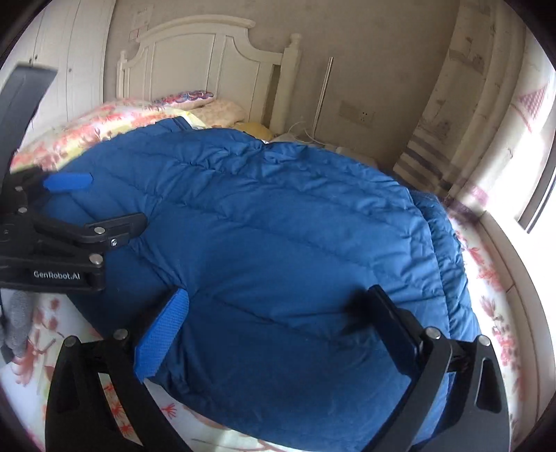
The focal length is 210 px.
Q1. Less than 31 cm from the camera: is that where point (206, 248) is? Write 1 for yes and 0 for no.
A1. 1

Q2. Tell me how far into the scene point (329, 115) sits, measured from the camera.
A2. Looks like 97.3 cm.

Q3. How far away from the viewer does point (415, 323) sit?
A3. Roughly 7.2 cm from the viewpoint.

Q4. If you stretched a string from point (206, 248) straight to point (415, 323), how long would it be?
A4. 12.3 cm or so.

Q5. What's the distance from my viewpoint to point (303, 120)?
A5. Maybe 102.6 cm.

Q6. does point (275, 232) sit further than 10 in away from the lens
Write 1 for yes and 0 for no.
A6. 0

